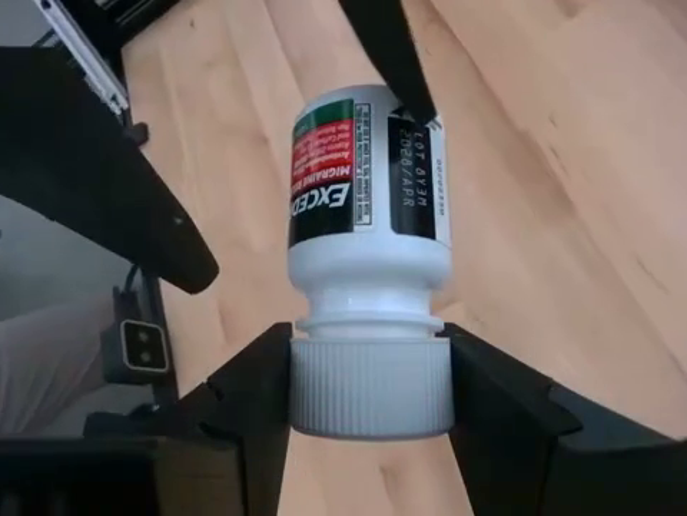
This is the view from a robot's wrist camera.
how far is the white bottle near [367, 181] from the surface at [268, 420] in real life About 4.6 centimeters
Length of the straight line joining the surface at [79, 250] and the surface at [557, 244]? About 188.8 centimeters
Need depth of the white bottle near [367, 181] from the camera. About 8.8 centimeters
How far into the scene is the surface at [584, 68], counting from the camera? About 33.2 centimeters
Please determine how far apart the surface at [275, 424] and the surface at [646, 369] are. About 26.0 centimeters
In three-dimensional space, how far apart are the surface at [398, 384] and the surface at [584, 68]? About 33.5 centimeters
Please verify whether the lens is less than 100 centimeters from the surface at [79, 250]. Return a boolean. False
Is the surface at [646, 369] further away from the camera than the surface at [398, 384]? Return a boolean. True
